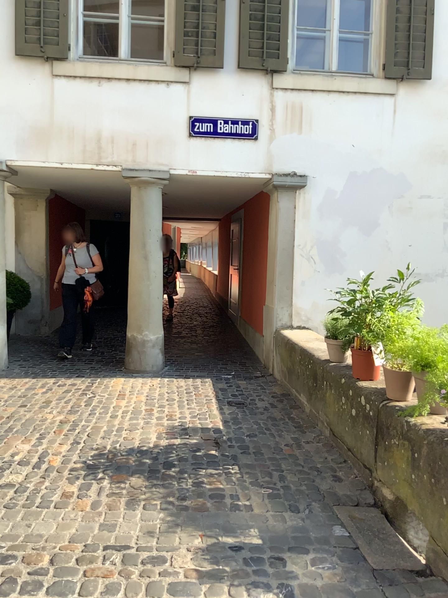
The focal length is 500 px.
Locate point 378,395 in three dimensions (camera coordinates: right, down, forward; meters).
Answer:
(0.93, 0.59, 3.00)

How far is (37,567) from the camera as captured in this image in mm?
2166

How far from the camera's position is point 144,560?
7.44ft

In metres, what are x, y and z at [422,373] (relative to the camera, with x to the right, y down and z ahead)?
(1.09, 0.42, 2.75)

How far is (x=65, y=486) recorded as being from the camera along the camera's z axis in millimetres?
2918

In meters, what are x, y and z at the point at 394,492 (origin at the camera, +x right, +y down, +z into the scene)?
(0.95, 1.10, 2.80)

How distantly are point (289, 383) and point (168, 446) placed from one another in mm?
1773

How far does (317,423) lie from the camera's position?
13.5 feet

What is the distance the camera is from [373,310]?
337 centimetres

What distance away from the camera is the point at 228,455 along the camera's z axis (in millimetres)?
3486

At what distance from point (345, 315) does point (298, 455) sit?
1.05 m

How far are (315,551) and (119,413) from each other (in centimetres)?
227

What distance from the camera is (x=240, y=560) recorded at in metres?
2.32

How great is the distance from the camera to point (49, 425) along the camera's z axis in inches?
152

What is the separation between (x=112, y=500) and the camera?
2.79m

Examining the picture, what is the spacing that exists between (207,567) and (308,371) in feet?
7.59

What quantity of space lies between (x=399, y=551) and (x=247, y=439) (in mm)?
1488
